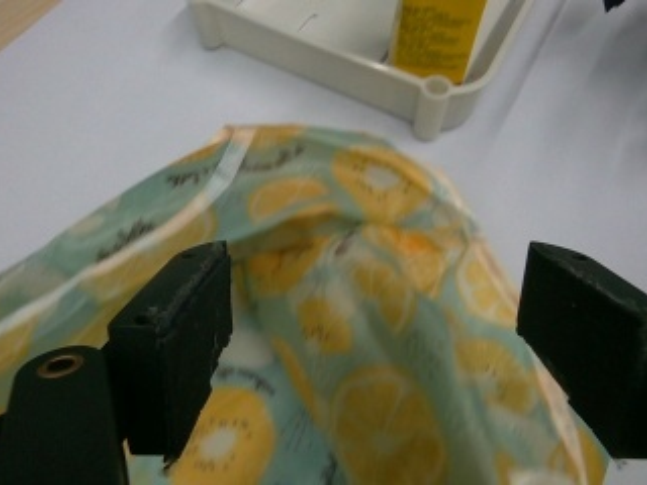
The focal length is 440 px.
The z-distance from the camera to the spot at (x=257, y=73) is 0.292 m.
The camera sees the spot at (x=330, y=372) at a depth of 0.162 m.
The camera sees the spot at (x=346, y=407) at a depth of 0.156 m.
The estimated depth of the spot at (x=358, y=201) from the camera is 0.188 m.
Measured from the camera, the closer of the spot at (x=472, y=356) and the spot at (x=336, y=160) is the spot at (x=472, y=356).
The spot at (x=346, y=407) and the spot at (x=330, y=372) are 0.013 m apart.
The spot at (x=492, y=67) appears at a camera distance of 0.238 m.
